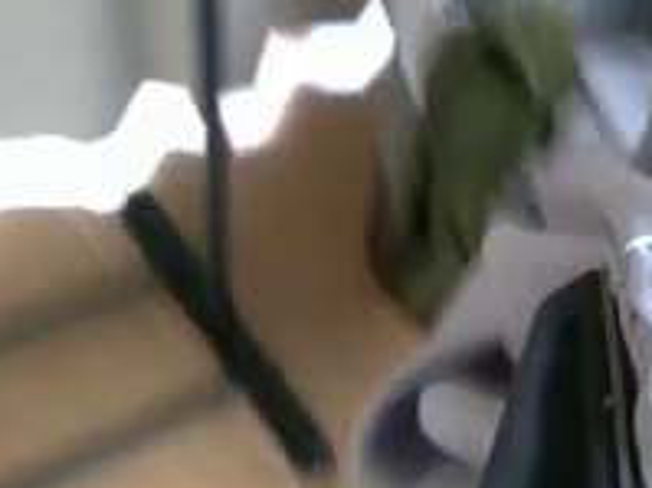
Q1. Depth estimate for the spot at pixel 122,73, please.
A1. 115.7 cm.

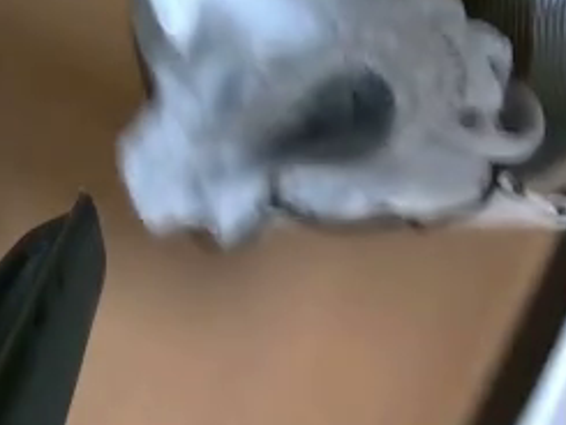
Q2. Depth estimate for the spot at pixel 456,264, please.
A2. 85.4 cm.

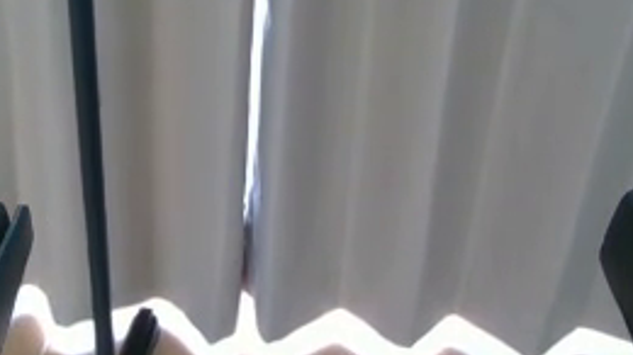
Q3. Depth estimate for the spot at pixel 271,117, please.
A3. 92.6 cm.

